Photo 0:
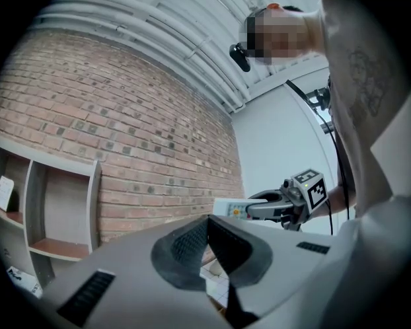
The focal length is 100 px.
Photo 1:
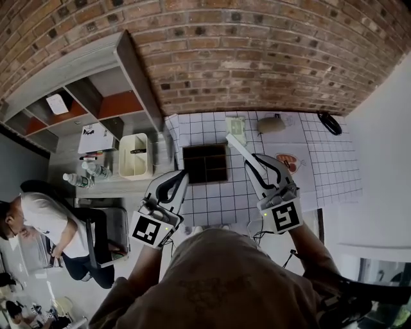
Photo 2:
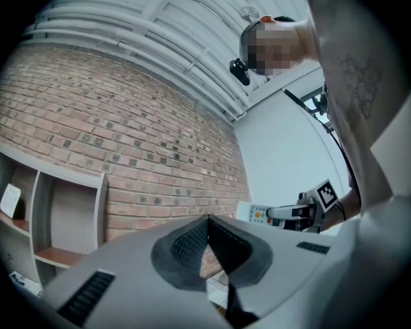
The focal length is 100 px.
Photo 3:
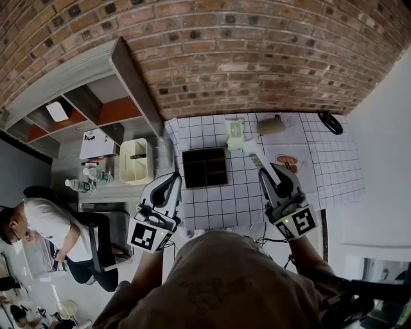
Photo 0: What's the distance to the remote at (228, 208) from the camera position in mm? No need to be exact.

218 mm

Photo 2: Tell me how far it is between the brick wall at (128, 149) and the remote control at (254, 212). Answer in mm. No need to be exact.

622 mm

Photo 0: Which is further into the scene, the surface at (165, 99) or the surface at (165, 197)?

the surface at (165, 99)

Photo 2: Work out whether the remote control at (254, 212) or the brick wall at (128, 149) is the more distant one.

the brick wall

